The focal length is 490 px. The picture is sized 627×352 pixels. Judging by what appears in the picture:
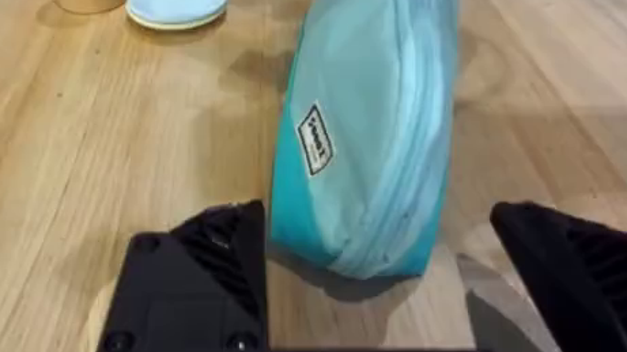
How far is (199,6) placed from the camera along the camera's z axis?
0.382 meters

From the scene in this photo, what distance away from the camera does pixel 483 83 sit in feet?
1.135

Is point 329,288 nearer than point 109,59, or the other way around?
point 329,288

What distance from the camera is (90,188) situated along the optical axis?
26.0 cm

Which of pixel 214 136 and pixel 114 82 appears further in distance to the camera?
pixel 114 82

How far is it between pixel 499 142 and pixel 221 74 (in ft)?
0.603

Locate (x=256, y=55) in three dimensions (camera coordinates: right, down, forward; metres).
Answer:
(-0.042, -0.088, 0.356)

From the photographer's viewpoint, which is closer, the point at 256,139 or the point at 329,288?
the point at 329,288

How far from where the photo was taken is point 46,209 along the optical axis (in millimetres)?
248

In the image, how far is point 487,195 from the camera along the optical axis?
0.902ft

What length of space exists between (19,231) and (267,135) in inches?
5.67

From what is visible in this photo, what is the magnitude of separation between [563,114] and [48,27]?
1.223 feet

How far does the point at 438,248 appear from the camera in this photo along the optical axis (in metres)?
0.248

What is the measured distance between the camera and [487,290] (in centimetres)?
23.4

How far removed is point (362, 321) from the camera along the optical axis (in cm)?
21.8

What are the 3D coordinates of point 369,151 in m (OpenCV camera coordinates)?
(0.022, -0.010, 0.197)

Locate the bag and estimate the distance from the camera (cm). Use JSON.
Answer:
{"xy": [373, 131], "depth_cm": 19.8}
